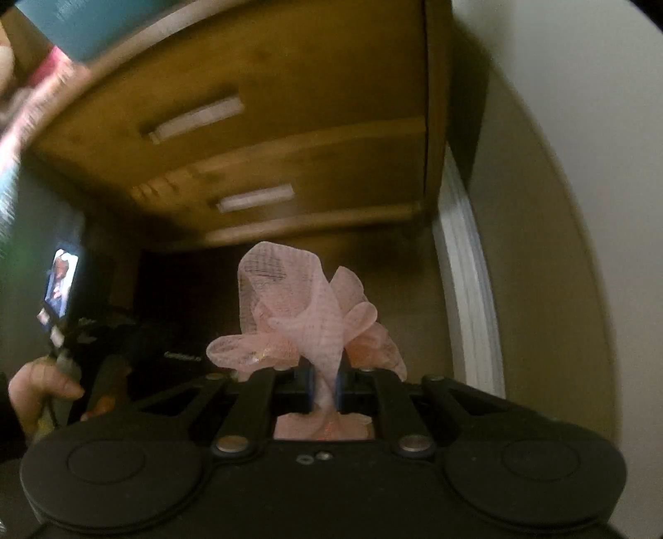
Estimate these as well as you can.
[request] I want to know how far the spot at pixel (379, 352) is from the camera. In cm, please.
[reply] 13.8
[request] From this vantage point, how far off is the cabinet at (269, 124) in cm?
[reply] 28.3
[request] Give the depth of the spot at pixel (393, 195) relative to the camera. In cm, please.
[reply] 41.9
